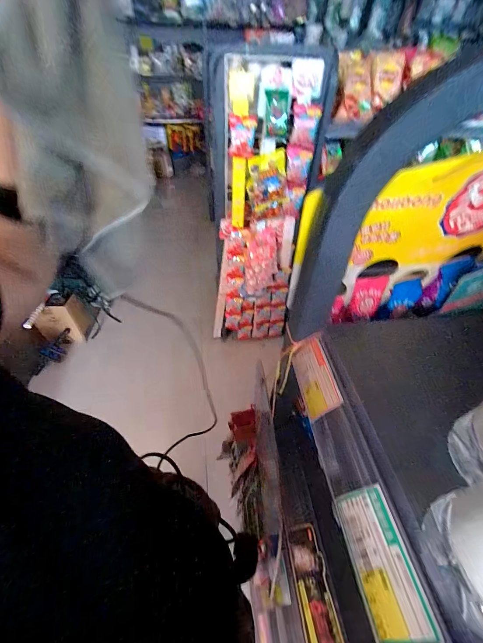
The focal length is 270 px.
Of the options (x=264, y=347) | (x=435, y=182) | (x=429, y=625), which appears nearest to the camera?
(x=429, y=625)

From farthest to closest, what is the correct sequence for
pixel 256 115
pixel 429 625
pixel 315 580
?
pixel 256 115
pixel 315 580
pixel 429 625

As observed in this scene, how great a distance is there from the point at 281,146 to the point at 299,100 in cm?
15.5

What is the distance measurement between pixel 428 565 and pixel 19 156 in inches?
15.60

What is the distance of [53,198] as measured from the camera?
23.2 cm

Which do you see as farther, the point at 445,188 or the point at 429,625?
the point at 445,188

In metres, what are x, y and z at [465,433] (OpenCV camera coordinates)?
(0.155, 0.078, 0.189)

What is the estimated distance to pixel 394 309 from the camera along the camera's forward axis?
0.323 metres

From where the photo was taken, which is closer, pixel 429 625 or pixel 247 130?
pixel 429 625

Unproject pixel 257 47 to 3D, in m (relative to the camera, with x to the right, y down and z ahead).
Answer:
(0.056, -0.970, 0.963)

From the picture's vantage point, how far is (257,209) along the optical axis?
3.855 feet

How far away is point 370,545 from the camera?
174 millimetres

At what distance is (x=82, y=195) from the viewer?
0.759ft

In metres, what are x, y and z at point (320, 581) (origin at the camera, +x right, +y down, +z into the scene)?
(0.091, 0.300, 0.314)

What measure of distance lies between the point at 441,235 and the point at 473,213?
0.028m

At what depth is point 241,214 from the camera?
1267 mm

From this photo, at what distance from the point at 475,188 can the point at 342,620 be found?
429mm

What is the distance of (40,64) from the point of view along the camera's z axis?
178mm

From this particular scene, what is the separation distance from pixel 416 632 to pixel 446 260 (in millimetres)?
303

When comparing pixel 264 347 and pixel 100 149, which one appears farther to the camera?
pixel 264 347

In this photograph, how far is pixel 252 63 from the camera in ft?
2.947

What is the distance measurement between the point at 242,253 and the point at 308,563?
1.209 m

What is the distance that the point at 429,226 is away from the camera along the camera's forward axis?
245 mm
